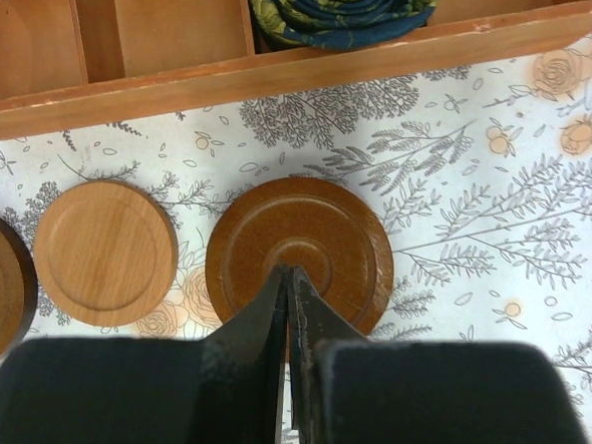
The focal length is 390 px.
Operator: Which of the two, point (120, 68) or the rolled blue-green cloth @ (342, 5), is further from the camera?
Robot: Point (120, 68).
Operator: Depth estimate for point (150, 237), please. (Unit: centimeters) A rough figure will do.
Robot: 23 cm.
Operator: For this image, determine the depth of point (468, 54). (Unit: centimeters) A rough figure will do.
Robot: 21 cm.
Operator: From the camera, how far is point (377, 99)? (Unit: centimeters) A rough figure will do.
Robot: 23 cm.
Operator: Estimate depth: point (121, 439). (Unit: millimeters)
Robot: 29 mm.
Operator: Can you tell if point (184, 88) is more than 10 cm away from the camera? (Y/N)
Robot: Y.
